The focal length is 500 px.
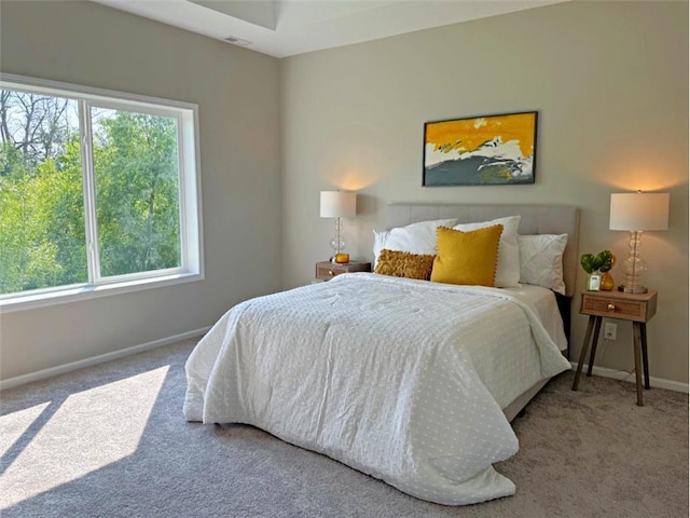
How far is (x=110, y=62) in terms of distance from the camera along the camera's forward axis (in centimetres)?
368

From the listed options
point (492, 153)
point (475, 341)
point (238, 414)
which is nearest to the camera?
point (475, 341)

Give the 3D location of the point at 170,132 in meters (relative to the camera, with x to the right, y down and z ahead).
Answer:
(-1.51, -1.10, 4.31)

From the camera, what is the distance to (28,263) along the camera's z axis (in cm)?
346

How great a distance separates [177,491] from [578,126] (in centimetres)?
335

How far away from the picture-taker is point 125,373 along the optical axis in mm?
3543

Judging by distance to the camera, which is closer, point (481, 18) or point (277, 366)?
point (277, 366)

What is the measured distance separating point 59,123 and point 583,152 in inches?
147

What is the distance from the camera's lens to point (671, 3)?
3105 millimetres

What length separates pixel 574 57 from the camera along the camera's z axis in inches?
137

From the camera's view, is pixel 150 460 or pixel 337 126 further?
pixel 337 126

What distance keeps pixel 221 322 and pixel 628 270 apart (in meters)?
2.63

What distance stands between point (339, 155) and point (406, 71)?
39.4 inches

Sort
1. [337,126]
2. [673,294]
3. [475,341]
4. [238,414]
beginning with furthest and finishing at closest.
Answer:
[337,126]
[673,294]
[238,414]
[475,341]

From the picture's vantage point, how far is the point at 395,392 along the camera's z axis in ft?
7.13

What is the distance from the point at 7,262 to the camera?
11.0 feet

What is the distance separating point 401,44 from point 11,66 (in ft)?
9.48

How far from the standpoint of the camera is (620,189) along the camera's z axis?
3393mm

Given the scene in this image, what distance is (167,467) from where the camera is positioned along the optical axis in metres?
2.33

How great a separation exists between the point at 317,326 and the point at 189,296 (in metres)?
2.32

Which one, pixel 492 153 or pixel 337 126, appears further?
pixel 337 126

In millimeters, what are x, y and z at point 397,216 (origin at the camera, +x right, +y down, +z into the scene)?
(458, -373, 4355)

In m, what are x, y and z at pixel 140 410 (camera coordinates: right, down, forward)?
(-1.21, 0.90, 2.94)
